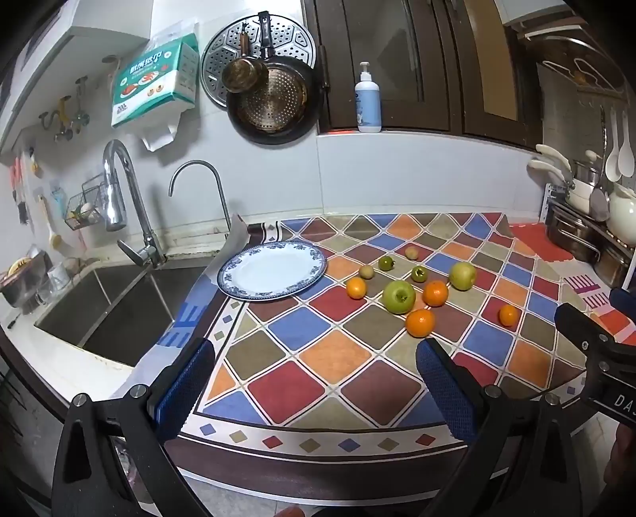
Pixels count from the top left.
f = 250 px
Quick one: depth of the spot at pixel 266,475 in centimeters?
16.3 cm
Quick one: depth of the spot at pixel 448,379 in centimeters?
7.4 cm
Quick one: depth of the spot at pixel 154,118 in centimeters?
40.6 cm
